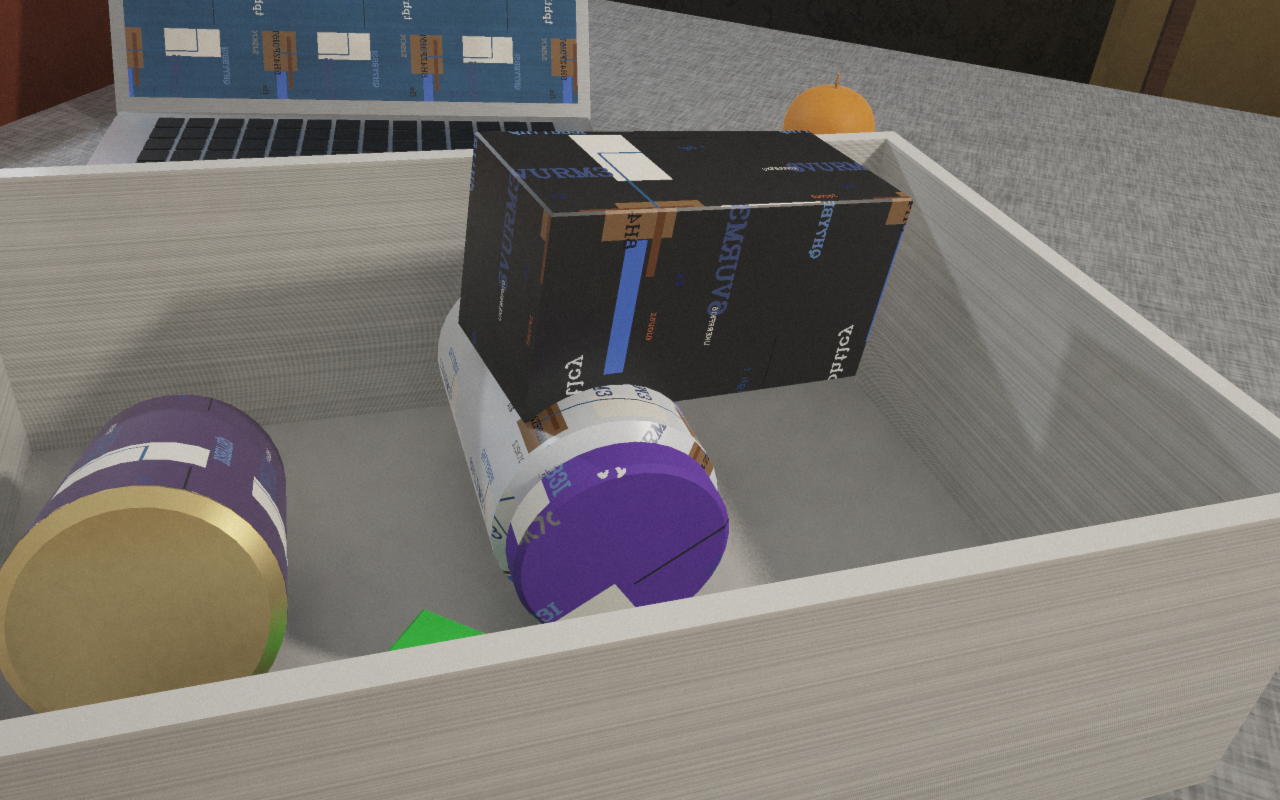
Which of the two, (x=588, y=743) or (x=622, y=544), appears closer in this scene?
(x=588, y=743)

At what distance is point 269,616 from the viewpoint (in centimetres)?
26.0

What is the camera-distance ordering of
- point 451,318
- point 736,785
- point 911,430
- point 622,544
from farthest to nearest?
1. point 911,430
2. point 451,318
3. point 622,544
4. point 736,785

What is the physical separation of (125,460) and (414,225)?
0.17m

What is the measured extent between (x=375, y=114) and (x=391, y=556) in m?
0.44

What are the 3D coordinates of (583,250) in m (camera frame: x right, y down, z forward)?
(-0.016, -0.043, 0.301)

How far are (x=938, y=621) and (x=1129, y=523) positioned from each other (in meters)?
0.06

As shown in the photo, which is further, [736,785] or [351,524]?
[351,524]

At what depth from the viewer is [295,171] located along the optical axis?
1.283 ft

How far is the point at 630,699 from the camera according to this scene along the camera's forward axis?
8.75 inches

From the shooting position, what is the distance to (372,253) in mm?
419

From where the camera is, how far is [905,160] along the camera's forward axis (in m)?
0.45

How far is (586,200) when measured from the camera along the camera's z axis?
302 millimetres

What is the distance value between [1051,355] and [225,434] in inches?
11.05

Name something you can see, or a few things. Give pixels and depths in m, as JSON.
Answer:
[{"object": "box", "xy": [671, 261], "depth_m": 0.318}, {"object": "can", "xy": [151, 561], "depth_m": 0.248}]

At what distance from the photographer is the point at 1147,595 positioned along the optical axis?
0.26m

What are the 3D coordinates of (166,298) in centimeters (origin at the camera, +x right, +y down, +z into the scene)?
(-18.3, -3.9, 40.4)

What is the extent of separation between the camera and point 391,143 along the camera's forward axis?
69.4 cm
